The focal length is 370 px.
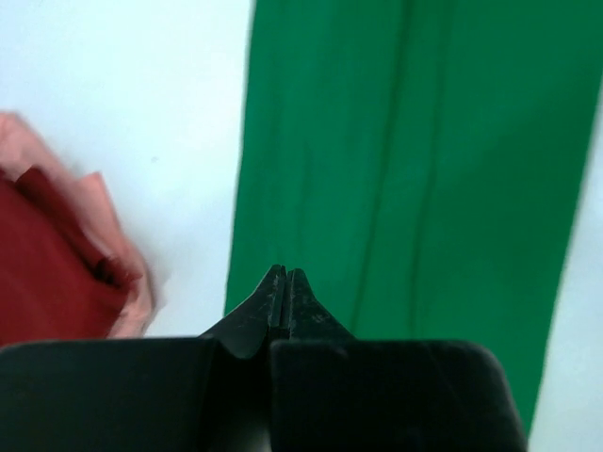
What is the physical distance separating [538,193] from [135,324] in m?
0.339

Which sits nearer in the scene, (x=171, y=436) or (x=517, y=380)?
(x=171, y=436)

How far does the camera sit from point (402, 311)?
26.8cm

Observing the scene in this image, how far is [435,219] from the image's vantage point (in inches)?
9.83

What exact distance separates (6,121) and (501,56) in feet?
1.471

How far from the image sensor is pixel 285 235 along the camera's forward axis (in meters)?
0.293

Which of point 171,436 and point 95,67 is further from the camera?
point 95,67

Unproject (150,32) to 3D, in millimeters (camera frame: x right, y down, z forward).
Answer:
(-131, -169, 310)

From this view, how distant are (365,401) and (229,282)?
0.300 m

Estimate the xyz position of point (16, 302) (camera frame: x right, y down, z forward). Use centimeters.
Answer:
(-26.2, 6.5, 33.2)

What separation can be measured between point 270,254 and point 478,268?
0.154 m

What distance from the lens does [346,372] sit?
0.032 metres

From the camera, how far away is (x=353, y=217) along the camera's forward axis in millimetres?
270

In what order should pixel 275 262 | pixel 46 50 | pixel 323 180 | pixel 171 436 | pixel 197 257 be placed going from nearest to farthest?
pixel 171 436
pixel 323 180
pixel 275 262
pixel 197 257
pixel 46 50

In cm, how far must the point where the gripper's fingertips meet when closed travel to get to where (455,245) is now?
14.6

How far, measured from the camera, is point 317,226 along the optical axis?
0.282m

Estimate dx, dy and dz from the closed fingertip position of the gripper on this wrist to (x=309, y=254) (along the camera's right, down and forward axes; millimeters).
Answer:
(10, 2, 139)

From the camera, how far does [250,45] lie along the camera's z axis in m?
0.280

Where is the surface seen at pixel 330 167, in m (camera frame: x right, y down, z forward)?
(0.019, -0.047, 0.271)

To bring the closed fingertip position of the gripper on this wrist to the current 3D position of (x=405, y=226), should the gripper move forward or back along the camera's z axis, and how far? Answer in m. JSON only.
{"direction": "forward", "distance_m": 0.108}

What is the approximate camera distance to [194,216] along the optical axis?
323 mm

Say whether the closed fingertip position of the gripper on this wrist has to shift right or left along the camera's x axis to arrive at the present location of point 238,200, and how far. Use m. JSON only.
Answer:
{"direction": "left", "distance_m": 0.048}

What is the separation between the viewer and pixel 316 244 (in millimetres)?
285

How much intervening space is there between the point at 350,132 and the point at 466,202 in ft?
0.303

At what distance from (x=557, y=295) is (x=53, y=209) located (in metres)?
0.400

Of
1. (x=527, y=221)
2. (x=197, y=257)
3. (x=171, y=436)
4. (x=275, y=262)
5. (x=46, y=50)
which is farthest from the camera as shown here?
(x=46, y=50)
